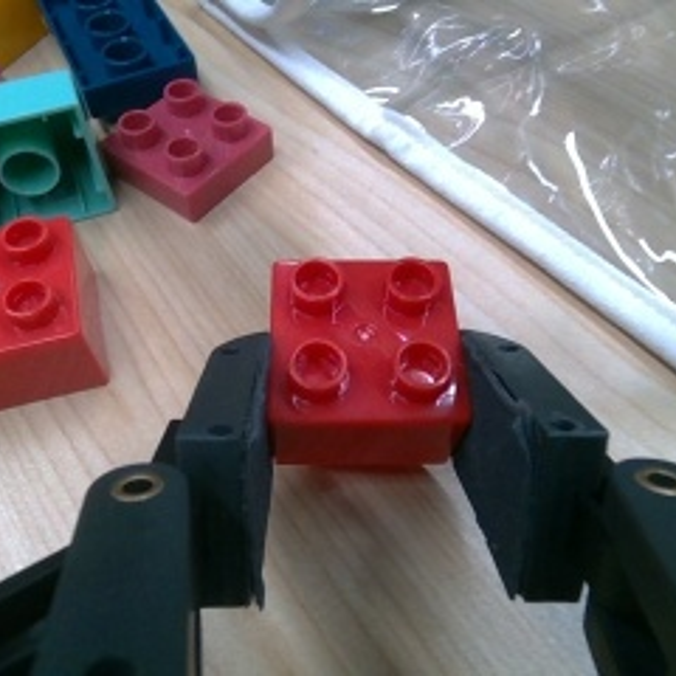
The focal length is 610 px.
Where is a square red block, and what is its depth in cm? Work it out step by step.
Pixel: (367, 361)
Edge pixels: (368, 260), (368, 468)
Span in the image = 468 − 260 = 208 px
Actual span ≈ 3.2 cm
Depth = focal length × actual span ÷ span in the image = 610 × 3.2 ÷ 208 = 9.4 cm
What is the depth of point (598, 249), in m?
0.145
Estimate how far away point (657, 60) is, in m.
0.187
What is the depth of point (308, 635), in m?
0.101
